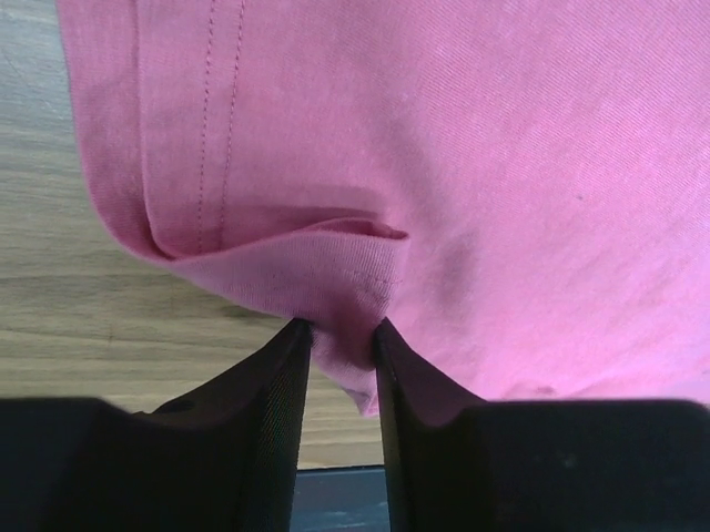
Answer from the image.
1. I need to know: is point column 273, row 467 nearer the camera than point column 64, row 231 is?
yes
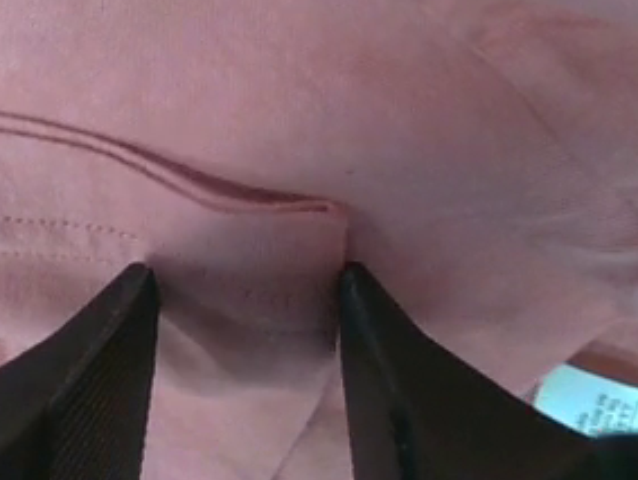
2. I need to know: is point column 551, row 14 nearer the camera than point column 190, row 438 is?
yes
